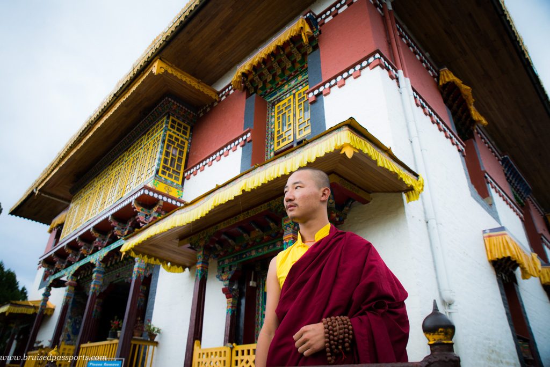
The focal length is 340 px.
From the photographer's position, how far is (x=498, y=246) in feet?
18.8

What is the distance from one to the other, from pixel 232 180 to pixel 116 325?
4.91 metres

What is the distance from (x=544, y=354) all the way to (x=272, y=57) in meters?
7.72

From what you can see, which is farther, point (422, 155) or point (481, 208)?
point (481, 208)

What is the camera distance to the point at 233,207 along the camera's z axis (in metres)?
4.54

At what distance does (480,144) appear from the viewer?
8.19 meters

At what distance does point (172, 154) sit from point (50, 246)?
33.0ft

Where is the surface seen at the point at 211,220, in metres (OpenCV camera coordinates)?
(-0.91, 0.53, 4.87)

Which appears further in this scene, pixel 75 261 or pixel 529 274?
pixel 75 261

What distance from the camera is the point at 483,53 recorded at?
7.08 meters

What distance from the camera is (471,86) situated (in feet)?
25.9

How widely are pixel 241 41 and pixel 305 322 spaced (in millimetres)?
7148

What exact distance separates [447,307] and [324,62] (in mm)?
4137

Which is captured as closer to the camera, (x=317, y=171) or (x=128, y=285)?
(x=317, y=171)

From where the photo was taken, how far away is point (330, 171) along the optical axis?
3.69 m

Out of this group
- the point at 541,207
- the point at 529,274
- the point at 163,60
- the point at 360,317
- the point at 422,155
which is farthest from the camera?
the point at 541,207

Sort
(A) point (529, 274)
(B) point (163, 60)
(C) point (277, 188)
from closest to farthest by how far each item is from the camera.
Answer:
(C) point (277, 188)
(A) point (529, 274)
(B) point (163, 60)

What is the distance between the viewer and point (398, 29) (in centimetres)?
623

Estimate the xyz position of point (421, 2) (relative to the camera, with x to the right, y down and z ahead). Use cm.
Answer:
(266, -328, 617)

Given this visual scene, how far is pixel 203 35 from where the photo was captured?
7320mm

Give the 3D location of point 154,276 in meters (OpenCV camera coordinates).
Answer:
(-2.61, 2.01, 7.38)

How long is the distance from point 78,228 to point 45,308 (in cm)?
507

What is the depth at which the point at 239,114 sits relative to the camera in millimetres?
7203
